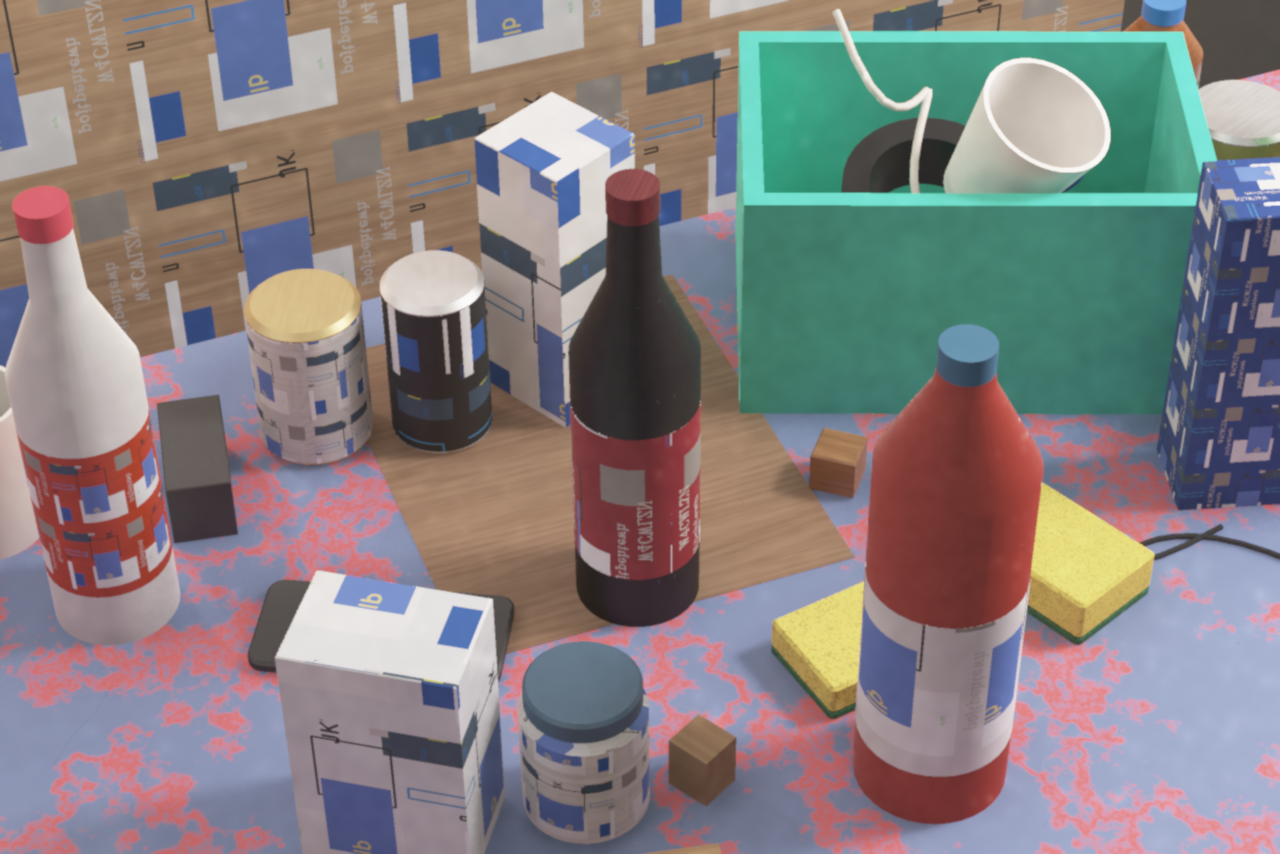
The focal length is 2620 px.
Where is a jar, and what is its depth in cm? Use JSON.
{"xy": [584, 742], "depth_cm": 140.4}
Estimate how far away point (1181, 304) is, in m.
1.626
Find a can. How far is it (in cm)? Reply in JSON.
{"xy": [437, 351], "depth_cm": 165.1}
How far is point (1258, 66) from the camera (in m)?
3.305
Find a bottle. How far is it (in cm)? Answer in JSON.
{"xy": [945, 590], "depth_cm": 135.1}
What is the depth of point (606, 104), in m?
2.255
